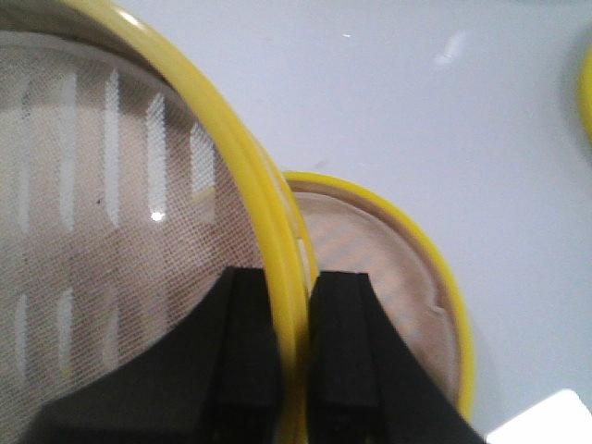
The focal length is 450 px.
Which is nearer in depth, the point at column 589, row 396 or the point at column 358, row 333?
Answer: the point at column 358, row 333
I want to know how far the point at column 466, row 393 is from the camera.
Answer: 28.3 cm
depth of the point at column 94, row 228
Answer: 14.8 cm
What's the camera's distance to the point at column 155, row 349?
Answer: 7.9 cm
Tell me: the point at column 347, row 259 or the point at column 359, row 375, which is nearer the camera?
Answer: the point at column 359, row 375
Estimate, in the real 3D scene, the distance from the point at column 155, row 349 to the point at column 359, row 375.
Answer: 3.5 cm
